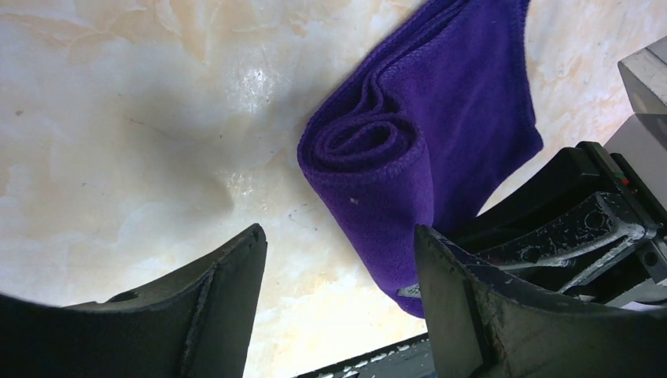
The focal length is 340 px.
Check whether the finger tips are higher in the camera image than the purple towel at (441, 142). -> No.
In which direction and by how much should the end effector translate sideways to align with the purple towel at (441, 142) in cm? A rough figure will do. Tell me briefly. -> I'd say 7 centimeters right.
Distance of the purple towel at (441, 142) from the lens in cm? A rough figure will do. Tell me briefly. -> Depth: 22 centimeters.
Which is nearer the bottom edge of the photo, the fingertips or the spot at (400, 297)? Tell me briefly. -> The spot at (400, 297) is nearer the bottom of the photo than the fingertips.
